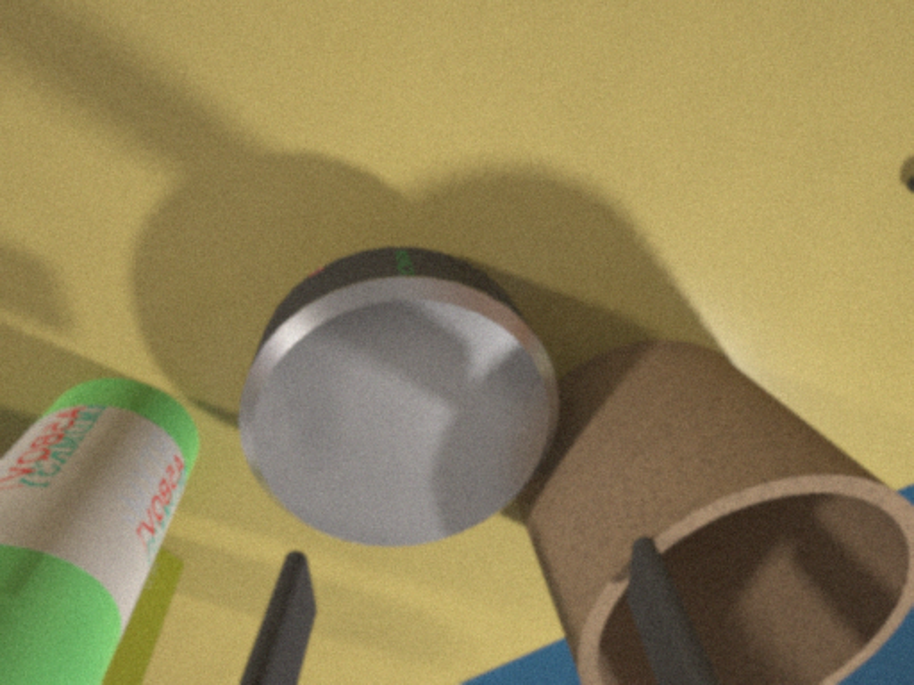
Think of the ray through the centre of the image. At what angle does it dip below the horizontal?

63°

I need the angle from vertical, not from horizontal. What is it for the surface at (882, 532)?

1°

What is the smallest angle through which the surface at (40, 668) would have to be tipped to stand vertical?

21°

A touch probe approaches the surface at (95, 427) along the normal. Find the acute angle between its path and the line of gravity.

90°

